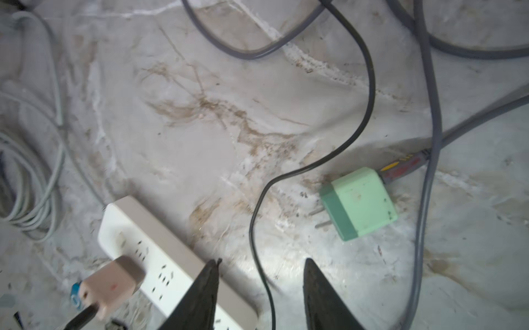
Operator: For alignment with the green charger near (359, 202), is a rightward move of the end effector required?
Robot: yes
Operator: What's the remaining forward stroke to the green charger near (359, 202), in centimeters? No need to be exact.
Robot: approx. 5 cm
